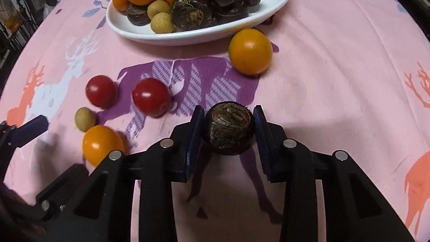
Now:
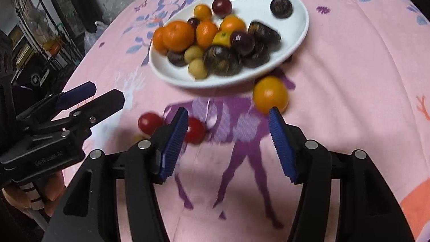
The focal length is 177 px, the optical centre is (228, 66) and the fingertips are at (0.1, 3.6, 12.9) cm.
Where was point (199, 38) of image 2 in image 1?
out of view
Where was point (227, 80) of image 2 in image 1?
[199, 32]
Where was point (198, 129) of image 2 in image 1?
[160, 95]
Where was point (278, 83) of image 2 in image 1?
[261, 36]
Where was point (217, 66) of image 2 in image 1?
[188, 17]
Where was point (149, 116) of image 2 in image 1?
[99, 81]
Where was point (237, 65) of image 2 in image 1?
[212, 18]
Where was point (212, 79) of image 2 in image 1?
[180, 32]
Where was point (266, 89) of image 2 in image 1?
[247, 40]
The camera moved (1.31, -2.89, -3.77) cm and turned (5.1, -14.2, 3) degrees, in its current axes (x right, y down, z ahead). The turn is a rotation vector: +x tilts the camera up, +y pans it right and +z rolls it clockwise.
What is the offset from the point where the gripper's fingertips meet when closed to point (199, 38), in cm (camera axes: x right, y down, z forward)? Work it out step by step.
Match in image 1: out of view, so can't triangulate
Depth by eye ≈ 24.1 cm
Right of the camera ≈ -4.1 cm
Down from the camera ≈ -3.8 cm
From the fingertips = (right, down, depth) − fingertips = (-4.1, -3.8, 24.1) − (0.1, 3.6, 12.9) = (-4.2, -7.4, 11.2) cm
If I closed now, would that point be between the fingertips? no
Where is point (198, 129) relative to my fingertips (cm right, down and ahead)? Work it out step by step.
Match in image 1: (160, 95)
Lens distortion: too large to triangulate
Depth by eye ≈ 16.6 cm
Right of the camera ≈ -3.0 cm
Down from the camera ≈ 6.3 cm
From the fingertips = (right, down, depth) − fingertips = (-3.0, 6.3, 16.6) − (0.1, 3.6, 12.9) = (-3.1, 2.7, 3.7) cm
If I closed now, would that point be between the fingertips? no
